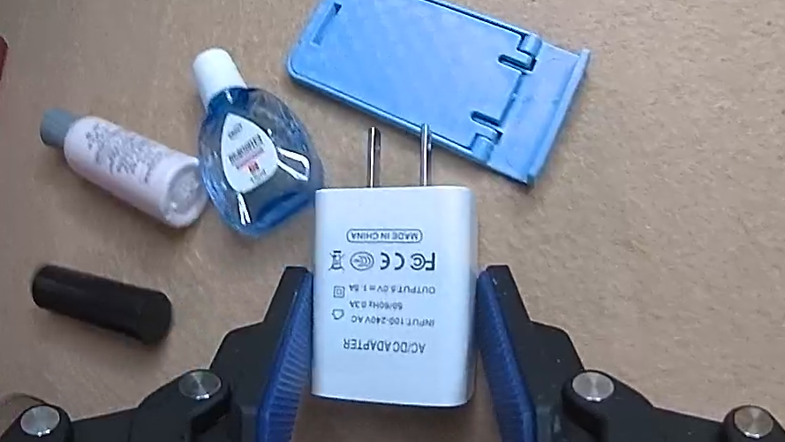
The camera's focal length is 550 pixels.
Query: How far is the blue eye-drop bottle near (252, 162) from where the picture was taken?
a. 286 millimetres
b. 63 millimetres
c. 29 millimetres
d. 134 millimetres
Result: d. 134 millimetres
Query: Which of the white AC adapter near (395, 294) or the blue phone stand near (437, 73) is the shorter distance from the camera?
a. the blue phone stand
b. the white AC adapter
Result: b. the white AC adapter
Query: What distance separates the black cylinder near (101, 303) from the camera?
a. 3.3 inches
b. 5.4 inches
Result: b. 5.4 inches
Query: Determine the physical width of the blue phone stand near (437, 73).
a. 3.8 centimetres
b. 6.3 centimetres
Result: a. 3.8 centimetres
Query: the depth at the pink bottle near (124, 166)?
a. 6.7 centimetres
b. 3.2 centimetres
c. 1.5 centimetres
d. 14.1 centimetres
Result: d. 14.1 centimetres
